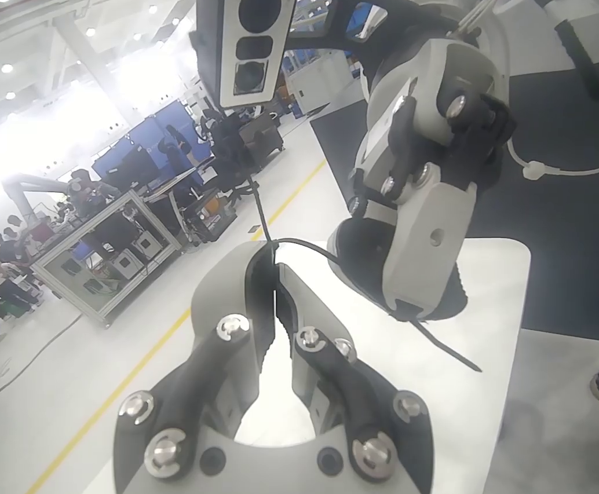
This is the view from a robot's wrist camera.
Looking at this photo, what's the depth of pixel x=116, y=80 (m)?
Approx. 5.45 m

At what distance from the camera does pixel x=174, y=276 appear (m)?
Approx. 3.01 m

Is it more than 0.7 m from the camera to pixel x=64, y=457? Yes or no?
Yes

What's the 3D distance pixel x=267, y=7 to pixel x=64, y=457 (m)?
Approx. 2.62 m

